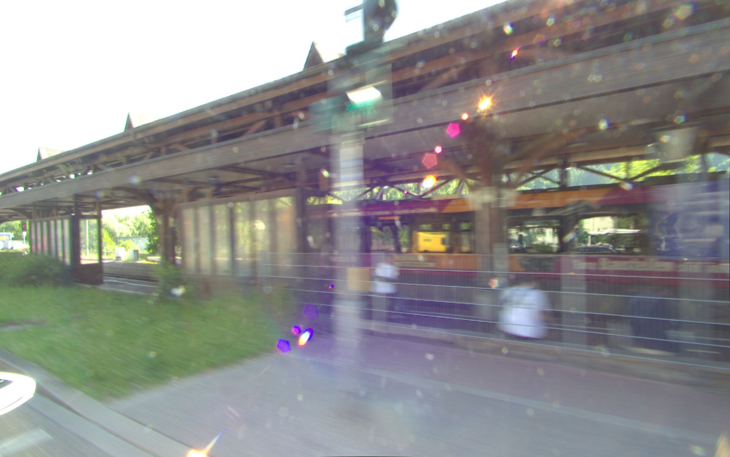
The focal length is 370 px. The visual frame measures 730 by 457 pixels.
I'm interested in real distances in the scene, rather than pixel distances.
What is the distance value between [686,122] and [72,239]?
51.8ft

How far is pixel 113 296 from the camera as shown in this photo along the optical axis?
27.7 feet

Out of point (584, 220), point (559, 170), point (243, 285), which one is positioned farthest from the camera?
point (559, 170)

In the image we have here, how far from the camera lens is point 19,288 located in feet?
31.5

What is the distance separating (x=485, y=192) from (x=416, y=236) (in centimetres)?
922

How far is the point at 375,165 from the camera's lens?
7.87m

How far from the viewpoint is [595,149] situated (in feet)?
21.9

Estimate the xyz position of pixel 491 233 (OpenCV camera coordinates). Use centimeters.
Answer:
(210, -3, 624)

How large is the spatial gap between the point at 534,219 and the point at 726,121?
7.88 meters

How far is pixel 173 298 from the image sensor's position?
7588mm

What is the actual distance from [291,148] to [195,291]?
11.3 ft

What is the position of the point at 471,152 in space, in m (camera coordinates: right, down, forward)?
(1.98, -1.48, 6.93)

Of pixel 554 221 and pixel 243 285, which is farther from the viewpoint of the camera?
pixel 554 221

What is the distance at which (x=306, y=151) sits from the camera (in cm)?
633

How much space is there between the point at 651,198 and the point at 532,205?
11.0 ft

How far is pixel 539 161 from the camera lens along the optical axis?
595 cm

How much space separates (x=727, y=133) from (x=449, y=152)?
4.20m

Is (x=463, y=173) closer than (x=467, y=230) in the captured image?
Yes

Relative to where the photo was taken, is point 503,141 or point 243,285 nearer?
point 503,141

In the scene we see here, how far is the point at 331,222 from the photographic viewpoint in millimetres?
7404

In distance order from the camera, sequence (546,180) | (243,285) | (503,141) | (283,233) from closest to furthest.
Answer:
(503,141) → (283,233) → (243,285) → (546,180)

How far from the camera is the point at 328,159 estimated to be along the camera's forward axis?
7239mm

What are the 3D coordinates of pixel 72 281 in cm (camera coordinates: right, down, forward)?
(-911, 137, 1158)
